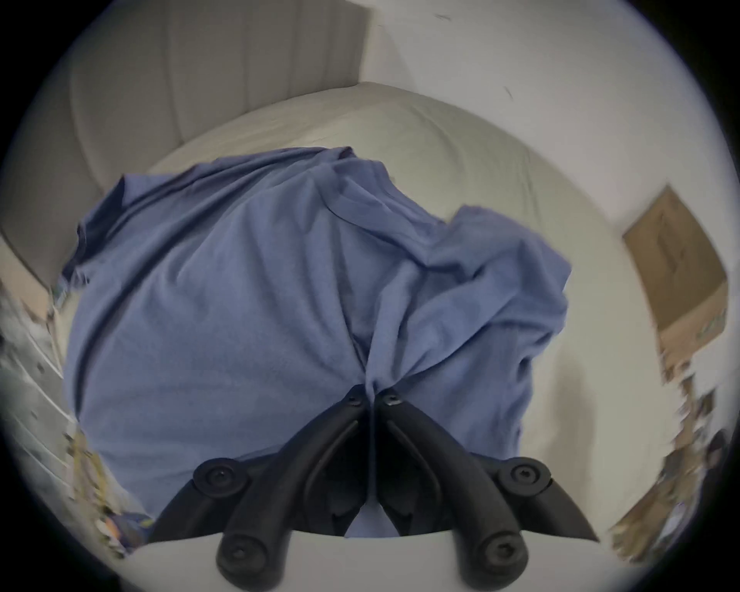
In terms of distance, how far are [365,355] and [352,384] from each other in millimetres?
19

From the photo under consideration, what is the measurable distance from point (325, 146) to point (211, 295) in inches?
8.63

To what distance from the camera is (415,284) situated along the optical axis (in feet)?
0.48

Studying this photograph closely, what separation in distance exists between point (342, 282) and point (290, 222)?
57 millimetres

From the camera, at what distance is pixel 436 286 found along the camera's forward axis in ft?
0.48

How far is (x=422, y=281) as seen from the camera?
150 millimetres

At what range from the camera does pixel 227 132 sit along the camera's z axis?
228 mm

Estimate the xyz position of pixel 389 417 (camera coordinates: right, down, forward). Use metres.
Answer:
(0.008, 0.047, 0.077)

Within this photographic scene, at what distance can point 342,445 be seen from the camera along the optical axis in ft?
0.21

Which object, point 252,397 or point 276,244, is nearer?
point 252,397

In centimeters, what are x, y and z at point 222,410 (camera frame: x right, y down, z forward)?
(-8.6, 6.6, 9.7)

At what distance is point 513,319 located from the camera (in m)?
0.14

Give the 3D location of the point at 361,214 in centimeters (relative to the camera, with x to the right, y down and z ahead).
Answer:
(-0.7, -6.5, 16.5)

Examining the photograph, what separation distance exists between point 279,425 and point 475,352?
130mm

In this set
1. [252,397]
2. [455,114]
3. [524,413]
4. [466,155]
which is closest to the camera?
[252,397]

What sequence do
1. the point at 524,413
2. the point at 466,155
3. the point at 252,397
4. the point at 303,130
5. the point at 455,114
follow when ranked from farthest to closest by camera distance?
the point at 455,114 > the point at 466,155 > the point at 303,130 > the point at 524,413 > the point at 252,397

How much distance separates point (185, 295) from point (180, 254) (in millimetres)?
40

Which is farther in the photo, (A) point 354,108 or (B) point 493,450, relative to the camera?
(A) point 354,108

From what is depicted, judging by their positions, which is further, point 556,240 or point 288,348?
point 556,240

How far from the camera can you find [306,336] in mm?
121

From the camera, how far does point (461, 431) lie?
11.2 cm

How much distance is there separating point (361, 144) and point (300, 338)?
0.848 ft

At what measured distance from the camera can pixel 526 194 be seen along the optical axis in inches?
12.11
